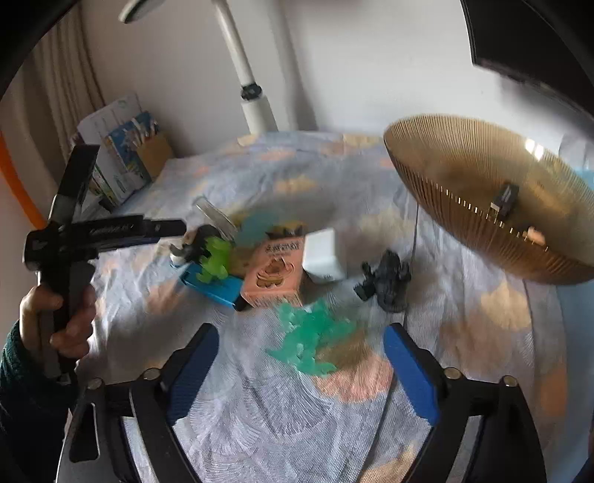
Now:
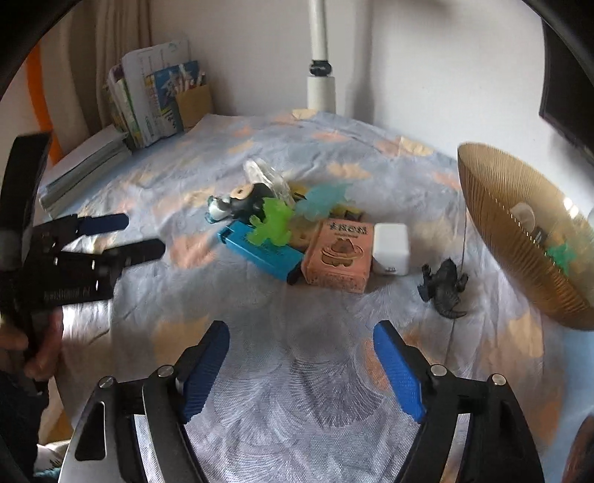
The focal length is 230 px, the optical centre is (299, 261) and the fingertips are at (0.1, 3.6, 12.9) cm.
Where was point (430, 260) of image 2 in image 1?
[376, 255]
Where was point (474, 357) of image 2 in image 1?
[435, 348]
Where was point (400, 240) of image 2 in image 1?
[326, 247]
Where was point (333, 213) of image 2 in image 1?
[273, 234]
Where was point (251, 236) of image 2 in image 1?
[200, 275]
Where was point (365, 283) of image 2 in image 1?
[298, 297]
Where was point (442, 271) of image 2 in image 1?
[382, 265]
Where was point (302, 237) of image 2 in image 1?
[244, 266]
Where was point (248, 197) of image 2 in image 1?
[194, 242]
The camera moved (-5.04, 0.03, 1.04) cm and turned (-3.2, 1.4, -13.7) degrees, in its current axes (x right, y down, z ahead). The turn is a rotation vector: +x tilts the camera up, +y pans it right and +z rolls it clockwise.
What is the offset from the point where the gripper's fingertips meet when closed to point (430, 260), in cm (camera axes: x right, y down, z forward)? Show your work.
Same point in image 1: (376, 255)
Lens distortion: too large to triangulate
Depth ~ 16.7 cm
Right of the camera ~ 10.8 cm
Down from the camera ~ -0.1 cm
Offset = (right, down, depth) - fingertips = (10.8, -0.1, 16.7) - (0.1, 3.6, 12.9) = (10.7, -3.7, 3.8) cm
Is that point where the fingertips would close? no
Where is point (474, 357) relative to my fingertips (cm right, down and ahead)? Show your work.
Same point in image 1: (435, 348)
Lens distortion: too large to triangulate
Depth ~ 11.0 cm
Right of the camera ~ 11.8 cm
Down from the camera ~ 6.4 cm
Offset = (right, down, depth) - fingertips = (11.8, 6.4, 11.0) - (0.1, 3.6, 12.9) = (11.7, 2.8, -1.9) cm
Is that point where the fingertips would close? no
